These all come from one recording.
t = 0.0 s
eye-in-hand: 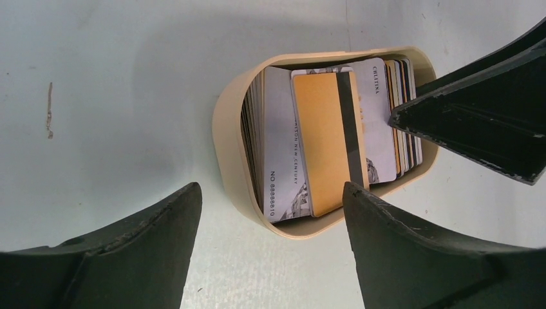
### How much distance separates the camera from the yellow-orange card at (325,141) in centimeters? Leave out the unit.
17.1

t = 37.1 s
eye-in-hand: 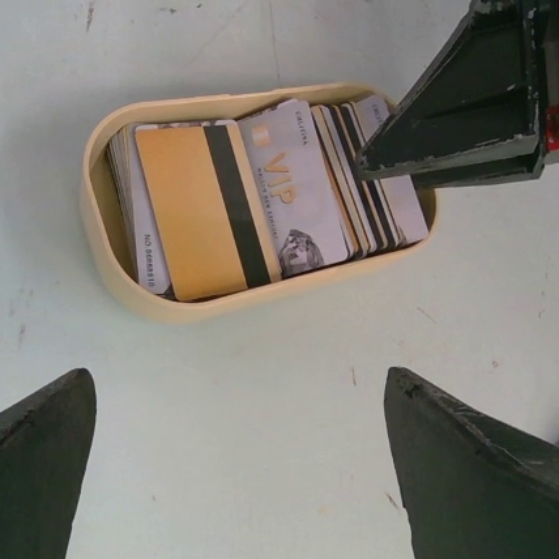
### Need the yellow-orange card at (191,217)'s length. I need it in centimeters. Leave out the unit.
8.5

